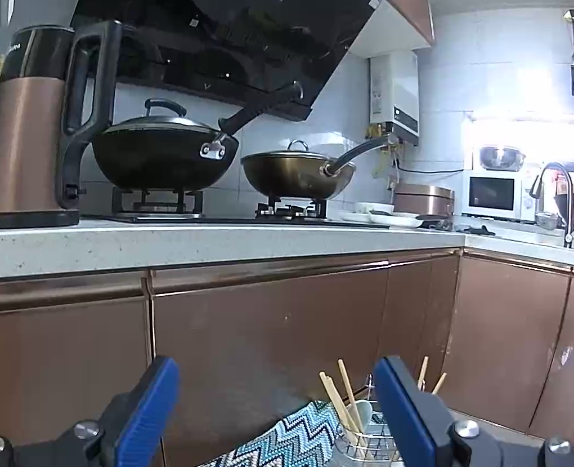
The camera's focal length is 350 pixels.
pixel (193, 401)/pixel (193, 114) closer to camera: pixel (193, 401)
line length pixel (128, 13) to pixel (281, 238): 68 cm
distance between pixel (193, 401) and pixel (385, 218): 86 cm
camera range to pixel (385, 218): 110 cm
